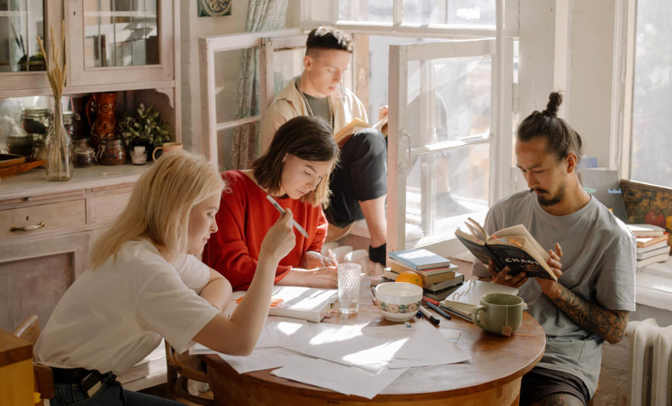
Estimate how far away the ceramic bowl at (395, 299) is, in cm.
187.1
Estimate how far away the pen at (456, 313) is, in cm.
194.6
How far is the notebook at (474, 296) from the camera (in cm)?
200.8
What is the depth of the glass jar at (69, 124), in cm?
334.3
